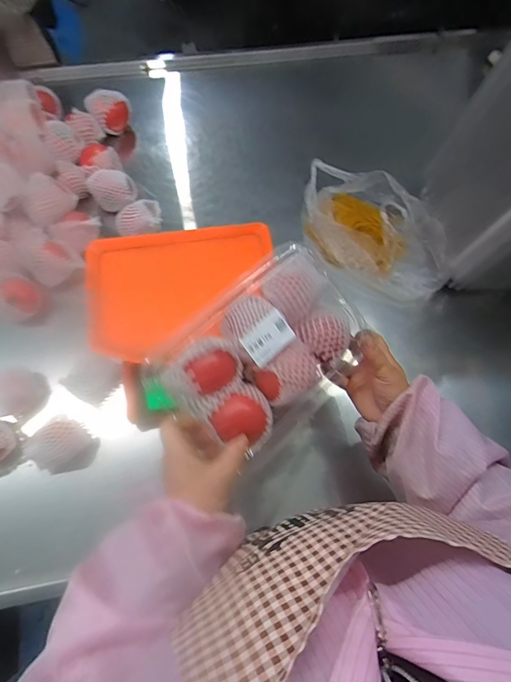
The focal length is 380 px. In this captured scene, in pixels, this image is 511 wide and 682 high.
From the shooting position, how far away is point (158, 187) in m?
0.800

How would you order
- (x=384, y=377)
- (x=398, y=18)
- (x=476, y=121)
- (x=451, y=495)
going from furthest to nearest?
(x=398, y=18)
(x=476, y=121)
(x=384, y=377)
(x=451, y=495)

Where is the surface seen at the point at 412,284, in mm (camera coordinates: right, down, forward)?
(285, -103, 687)

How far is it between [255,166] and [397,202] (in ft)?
0.991

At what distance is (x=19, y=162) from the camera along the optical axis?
650 millimetres

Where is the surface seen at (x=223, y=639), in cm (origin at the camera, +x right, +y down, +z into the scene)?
(-1.9, 17.4, 22.1)

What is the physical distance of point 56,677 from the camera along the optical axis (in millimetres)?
273

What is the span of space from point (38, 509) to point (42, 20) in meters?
1.147

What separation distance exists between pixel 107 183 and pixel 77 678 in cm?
70.7

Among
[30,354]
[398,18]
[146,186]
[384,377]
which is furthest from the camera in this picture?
[398,18]

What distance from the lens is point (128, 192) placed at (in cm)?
71.8

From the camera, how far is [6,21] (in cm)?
73.8

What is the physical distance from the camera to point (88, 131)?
2.458 ft

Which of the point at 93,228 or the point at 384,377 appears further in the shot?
the point at 93,228

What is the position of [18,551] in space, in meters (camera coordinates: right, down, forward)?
(-0.336, 0.298, 0.535)

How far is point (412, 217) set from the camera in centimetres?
69.3

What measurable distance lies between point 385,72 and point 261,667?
1282 millimetres

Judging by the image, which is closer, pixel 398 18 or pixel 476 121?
pixel 476 121

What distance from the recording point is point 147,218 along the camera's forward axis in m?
0.680

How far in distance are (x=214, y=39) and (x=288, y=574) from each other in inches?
90.14

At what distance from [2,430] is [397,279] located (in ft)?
2.286

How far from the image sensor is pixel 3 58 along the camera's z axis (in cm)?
82.3
